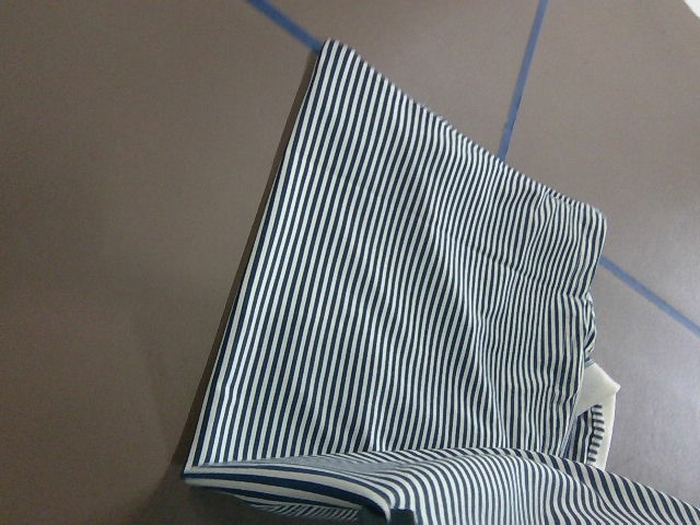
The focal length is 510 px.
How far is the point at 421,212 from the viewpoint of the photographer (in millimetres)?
395

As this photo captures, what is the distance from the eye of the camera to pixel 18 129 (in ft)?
0.894

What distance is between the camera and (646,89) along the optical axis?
61.0 cm

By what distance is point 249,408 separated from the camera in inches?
12.07

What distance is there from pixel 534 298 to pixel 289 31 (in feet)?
0.991

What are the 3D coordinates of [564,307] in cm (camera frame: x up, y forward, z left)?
(-3.9, 46.9, -19.8)

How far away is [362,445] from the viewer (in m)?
0.336

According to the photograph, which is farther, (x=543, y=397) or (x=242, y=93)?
(x=543, y=397)

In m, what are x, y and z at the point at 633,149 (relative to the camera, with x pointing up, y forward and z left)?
(0.133, 0.580, -0.323)

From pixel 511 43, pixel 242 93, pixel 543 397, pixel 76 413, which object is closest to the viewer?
pixel 76 413

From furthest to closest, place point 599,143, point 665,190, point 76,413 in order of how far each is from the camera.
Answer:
1. point 665,190
2. point 599,143
3. point 76,413

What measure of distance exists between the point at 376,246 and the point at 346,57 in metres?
0.141

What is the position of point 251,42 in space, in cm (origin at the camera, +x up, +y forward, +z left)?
(15.4, 35.0, 6.8)

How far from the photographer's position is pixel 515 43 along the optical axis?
0.497 m

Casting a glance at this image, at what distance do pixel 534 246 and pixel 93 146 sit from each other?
356 millimetres

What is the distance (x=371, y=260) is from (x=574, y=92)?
32.6 centimetres

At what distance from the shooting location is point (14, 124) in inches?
10.72

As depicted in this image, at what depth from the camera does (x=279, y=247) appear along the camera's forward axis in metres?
0.338

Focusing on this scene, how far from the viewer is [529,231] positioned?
45.1cm

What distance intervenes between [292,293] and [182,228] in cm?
8.1

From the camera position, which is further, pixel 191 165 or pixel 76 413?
pixel 191 165

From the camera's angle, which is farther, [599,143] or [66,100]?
[599,143]

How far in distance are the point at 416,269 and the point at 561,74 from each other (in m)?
0.295
